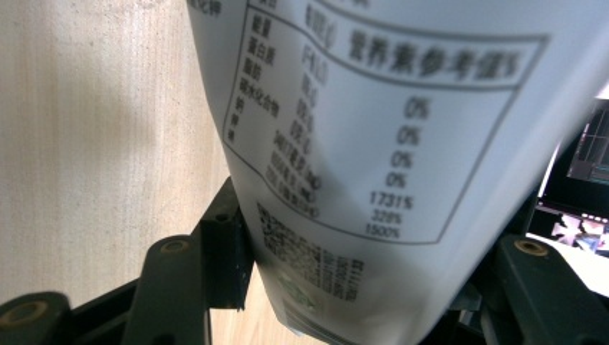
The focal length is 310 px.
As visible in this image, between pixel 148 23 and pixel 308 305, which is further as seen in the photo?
pixel 148 23

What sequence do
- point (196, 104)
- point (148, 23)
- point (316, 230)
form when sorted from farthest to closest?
point (196, 104), point (148, 23), point (316, 230)

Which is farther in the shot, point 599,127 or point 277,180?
point 599,127

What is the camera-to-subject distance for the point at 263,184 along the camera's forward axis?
0.07 metres

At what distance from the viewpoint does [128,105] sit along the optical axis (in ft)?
0.50

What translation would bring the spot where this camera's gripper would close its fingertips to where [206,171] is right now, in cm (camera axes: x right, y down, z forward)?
(-7.1, -0.7, 8.8)

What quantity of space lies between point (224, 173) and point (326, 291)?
0.15 meters

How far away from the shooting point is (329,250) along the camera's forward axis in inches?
2.47

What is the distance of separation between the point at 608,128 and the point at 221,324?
1.52m

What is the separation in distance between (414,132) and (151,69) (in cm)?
15.4

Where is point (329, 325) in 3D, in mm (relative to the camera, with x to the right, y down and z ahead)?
(7, 40, 80)

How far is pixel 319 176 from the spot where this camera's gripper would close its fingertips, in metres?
0.06

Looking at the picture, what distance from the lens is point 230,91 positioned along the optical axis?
0.06m

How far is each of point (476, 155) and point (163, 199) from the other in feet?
0.57

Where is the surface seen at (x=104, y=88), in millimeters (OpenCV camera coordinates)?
(-92, -39, 143)

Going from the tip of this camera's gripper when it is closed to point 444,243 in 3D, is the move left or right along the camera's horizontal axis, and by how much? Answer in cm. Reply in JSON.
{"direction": "right", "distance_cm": 1.6}

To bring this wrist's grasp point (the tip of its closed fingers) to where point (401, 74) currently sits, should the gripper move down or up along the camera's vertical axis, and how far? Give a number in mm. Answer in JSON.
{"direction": "up", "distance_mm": 19}

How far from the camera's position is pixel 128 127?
15.6cm

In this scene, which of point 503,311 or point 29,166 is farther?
point 29,166

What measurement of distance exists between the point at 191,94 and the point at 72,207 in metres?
0.08

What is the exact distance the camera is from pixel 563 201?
4.248ft

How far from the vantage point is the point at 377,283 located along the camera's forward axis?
6.4 cm

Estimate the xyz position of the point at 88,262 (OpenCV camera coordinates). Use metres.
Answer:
(-0.108, 0.045, 0.155)

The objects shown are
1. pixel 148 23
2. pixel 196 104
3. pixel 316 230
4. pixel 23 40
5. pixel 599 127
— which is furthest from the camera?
pixel 599 127

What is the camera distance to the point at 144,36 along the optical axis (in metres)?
0.15

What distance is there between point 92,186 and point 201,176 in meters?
0.06

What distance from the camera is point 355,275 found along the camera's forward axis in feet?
0.21
